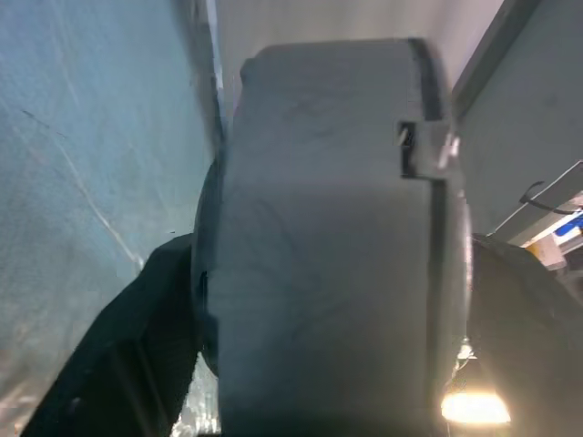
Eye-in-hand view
What depth does the camera see point (346, 205) at (millimeters)? Answer in JSON.
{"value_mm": 61}
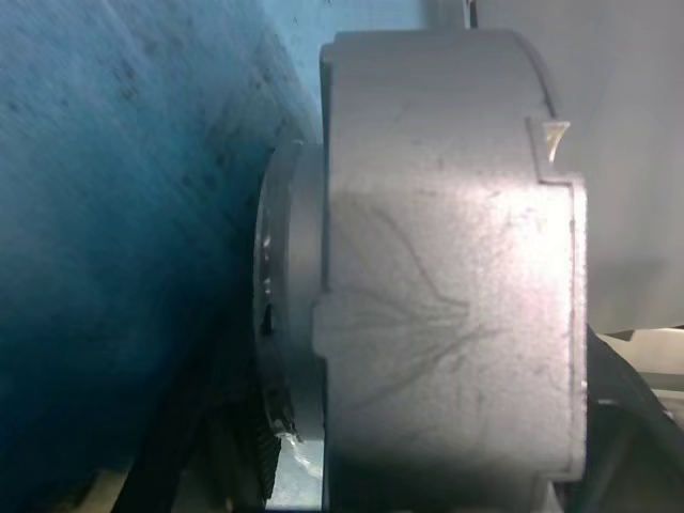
What depth does the camera see point (32, 476) at (millimeters)? Answer in JSON.
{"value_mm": 62}
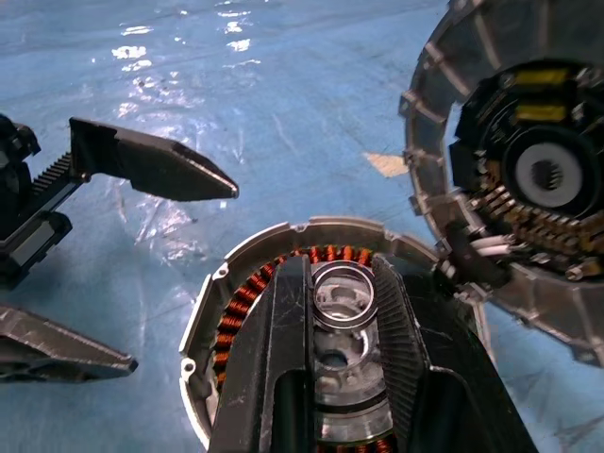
What depth does the camera see point (488, 81) at (millimeters)? Answer in JSON.
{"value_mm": 83}
